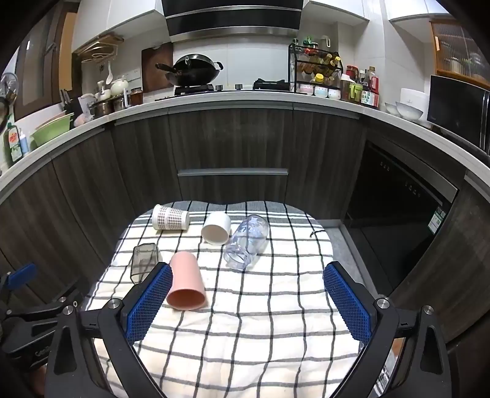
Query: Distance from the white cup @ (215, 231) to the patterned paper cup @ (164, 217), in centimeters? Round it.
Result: Approx. 15 centimeters
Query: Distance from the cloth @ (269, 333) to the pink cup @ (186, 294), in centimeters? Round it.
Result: Approx. 18 centimeters
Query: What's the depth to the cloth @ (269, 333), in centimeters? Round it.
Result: Approx. 28 centimeters
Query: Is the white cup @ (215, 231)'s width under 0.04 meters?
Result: No
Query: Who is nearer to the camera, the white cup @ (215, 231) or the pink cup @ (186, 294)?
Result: The pink cup
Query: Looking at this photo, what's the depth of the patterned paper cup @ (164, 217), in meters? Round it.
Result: Approx. 0.47 meters
